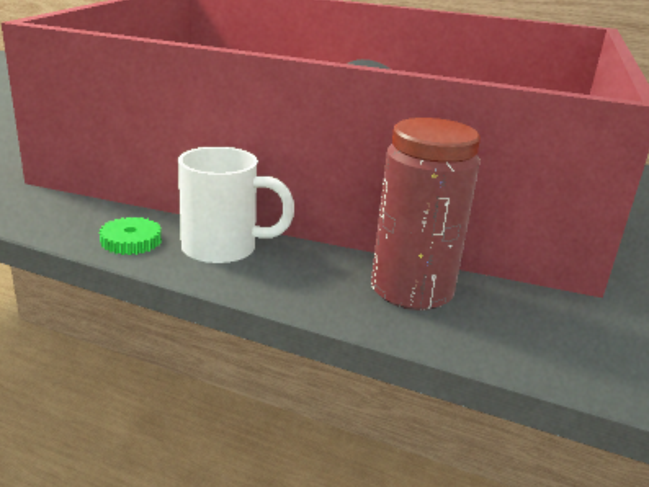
Prompt: So how far away from us is the jar near 424,211 in this picture?
Response: 51.3 cm

Prompt: What is the depth value of point 509,458?
Response: 139.1 cm

Prompt: please estimate depth for the gear near 129,236
Response: 61.4 cm

